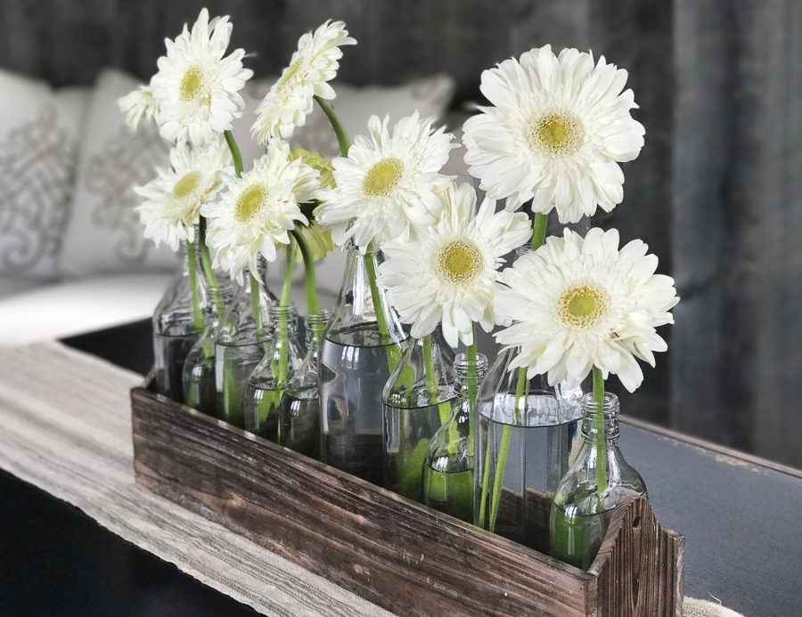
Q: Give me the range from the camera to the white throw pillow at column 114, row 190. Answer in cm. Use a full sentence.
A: From the viewpoint of this photo, the white throw pillow at column 114, row 190 is 245.9 centimetres away.
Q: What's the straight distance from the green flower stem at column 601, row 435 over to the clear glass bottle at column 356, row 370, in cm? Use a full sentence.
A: Taking depth into account, the green flower stem at column 601, row 435 and the clear glass bottle at column 356, row 370 are 20.4 centimetres apart.
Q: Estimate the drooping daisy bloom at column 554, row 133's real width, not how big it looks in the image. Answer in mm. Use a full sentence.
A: The physical width of the drooping daisy bloom at column 554, row 133 comes out to 106 millimetres.
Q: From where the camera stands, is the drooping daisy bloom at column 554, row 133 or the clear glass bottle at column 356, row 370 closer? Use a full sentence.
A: Between the clear glass bottle at column 356, row 370 and the drooping daisy bloom at column 554, row 133, the nearer to the camera turns out to be the drooping daisy bloom.
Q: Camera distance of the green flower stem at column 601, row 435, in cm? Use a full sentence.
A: Relative to the camera, the green flower stem at column 601, row 435 sits at a depth of 84.5 centimetres.
